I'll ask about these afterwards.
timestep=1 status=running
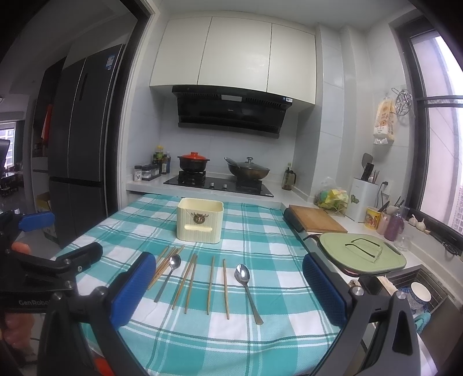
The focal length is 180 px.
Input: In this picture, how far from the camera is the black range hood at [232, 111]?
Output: 1.302 m
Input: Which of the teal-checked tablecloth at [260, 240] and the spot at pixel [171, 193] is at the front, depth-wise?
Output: The teal-checked tablecloth at [260, 240]
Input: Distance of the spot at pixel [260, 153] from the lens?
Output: 1.555 m
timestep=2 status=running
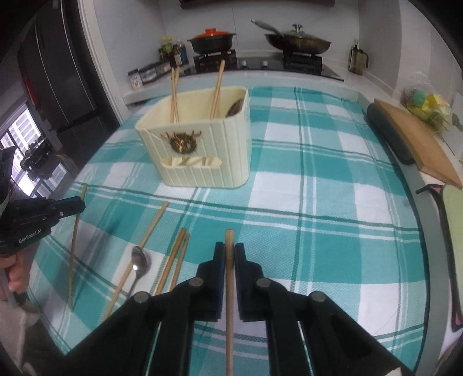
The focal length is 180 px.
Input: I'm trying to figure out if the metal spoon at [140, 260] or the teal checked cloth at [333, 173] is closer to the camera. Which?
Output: The metal spoon
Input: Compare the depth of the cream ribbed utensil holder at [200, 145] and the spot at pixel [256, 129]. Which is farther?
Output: The spot at pixel [256, 129]
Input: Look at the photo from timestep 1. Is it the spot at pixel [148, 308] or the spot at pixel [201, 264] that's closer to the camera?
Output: The spot at pixel [148, 308]
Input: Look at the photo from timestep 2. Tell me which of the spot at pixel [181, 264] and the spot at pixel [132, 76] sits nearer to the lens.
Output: The spot at pixel [181, 264]
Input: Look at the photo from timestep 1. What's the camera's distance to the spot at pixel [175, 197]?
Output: 1.058 m
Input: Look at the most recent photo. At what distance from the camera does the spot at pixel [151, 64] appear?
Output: 0.671 m
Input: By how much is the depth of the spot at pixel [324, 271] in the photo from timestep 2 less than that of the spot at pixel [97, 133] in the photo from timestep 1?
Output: 0.715 m
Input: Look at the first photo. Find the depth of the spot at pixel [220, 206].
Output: 0.696 m
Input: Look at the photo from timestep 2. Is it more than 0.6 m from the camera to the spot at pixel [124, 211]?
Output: No
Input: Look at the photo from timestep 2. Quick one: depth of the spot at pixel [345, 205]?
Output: 0.238 m
